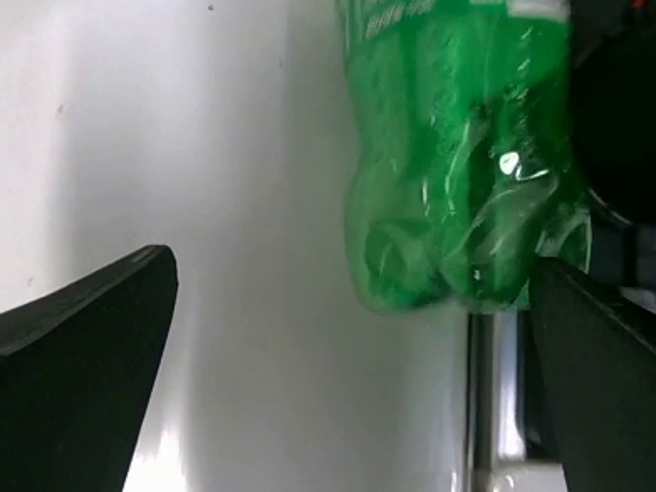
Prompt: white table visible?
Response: Yes.

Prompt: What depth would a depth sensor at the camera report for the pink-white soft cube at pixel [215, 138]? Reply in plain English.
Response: This image doesn't seem to have a pink-white soft cube in it.

